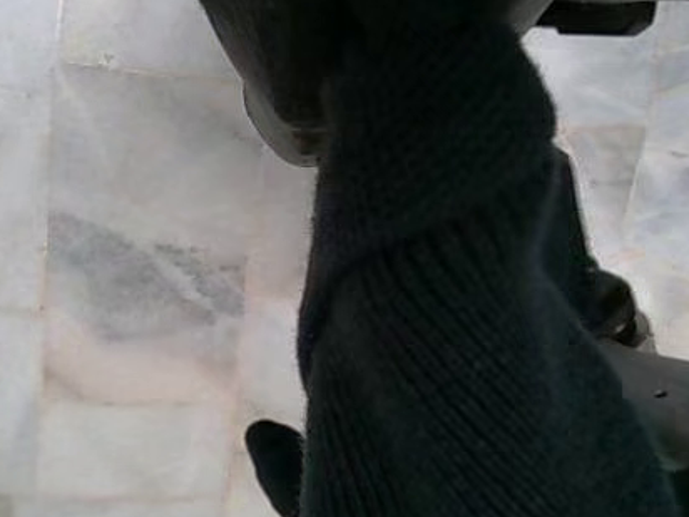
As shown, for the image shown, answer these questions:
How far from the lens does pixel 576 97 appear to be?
763 millimetres

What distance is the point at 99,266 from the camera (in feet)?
2.52

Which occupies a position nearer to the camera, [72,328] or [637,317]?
[637,317]

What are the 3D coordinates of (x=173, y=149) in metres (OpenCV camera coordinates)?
(-0.194, -0.123, 0.737)

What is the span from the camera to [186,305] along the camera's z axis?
80.0 centimetres

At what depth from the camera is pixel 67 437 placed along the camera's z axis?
83.7 centimetres

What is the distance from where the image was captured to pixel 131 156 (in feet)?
2.40

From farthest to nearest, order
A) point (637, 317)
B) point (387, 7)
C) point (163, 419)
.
point (163, 419) → point (637, 317) → point (387, 7)

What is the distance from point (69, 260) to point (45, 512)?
360mm

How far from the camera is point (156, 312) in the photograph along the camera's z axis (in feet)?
2.61

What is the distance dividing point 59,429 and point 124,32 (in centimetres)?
49.5

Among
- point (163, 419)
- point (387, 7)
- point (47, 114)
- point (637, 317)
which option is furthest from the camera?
point (163, 419)

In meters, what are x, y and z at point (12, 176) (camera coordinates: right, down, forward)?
(-0.373, -0.092, 0.721)

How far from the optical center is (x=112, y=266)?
2.523 ft

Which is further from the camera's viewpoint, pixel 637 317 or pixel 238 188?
pixel 238 188

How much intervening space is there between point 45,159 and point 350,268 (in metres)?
0.75

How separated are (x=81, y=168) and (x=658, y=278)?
2.301ft

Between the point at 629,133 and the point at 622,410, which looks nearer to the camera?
the point at 622,410

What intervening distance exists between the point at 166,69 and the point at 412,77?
70.7 cm

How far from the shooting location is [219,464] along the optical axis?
883 millimetres

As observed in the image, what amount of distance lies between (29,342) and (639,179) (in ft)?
2.46

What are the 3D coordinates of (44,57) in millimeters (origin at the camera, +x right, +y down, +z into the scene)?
(-323, -216, 686)

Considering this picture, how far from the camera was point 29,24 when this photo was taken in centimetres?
67.3
